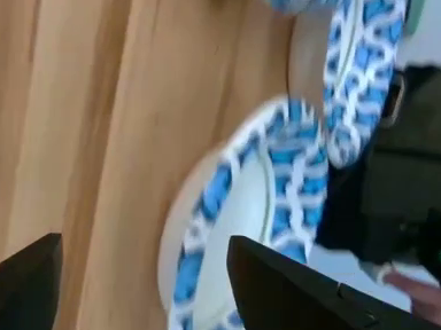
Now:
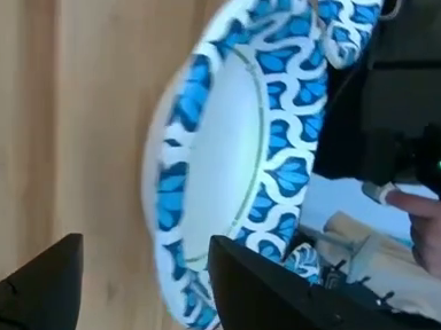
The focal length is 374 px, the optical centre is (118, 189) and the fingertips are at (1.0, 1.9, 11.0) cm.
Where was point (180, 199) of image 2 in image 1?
[195, 279]
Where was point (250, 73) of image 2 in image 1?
[263, 170]
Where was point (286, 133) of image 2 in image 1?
[289, 219]
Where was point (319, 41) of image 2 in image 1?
[323, 147]
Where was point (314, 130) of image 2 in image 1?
[313, 217]
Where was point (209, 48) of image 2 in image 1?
[232, 156]
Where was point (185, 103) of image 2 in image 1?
[208, 199]
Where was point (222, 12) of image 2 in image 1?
[245, 127]
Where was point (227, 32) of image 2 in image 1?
[248, 145]
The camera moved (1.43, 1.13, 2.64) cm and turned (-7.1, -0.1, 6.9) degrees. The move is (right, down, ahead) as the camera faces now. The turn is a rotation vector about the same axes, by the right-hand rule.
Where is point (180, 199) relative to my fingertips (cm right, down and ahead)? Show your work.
Same point in image 1: (195, 279)
Lens distortion: small
With the camera's turn undone = (195, 279) rotated by (7.1, 0.1, -6.9) degrees = (201, 222)
Shift in y = 222 - 199 = 23 px
Pixels from centre = 222 - 189 = 33 px
Depth = (focal length * move down - pixels from centre * move ahead) / shift = (374 * 1.13 - 33 * 2.64) / 23 = (422.62 - 87.12) / 23 = 335.5 / 23 = 14.6 cm
Right of the camera = (x - centre x) * depth / focal length = (180 - 118) * 14.6 / 374 = 2.4 cm
Down from the camera = (y - centre y) * depth / focal length = (199 - 189) * 14.6 / 374 = 0.4 cm
From the fingertips = (right, down, depth) - fingertips = (2.4, 0.4, 14.6) - (1.0, 1.9, 11.0) = (1.4, -1.5, 3.6) cm
Between the fingers? no
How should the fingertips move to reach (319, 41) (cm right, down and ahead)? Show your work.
Same point in image 1: (323, 147)
Lens distortion: small
With the camera's turn undone = (323, 147) rotated by (7.1, 0.1, -6.9) degrees = (320, 74)
Shift in y = 74 - 41 = 33 px
Pixels from centre = 74 - 189 = -115 px
Depth = (focal length * move down - pixels from centre * move ahead) / shift = (374 * 1.13 - (-115) * 2.64) / 33 = (422.62 - (-303.6)) / 33 = 726.22 / 33 = 22.0 cm
Right of the camera ~ 12.0 cm
Down from the camera ~ -8.8 cm
From the fingertips = (right, down, depth) - fingertips = (12.0, -8.8, 22.0) - (1.0, 1.9, 11.0) = (11.0, -10.7, 11.0) cm
Between the fingers? no
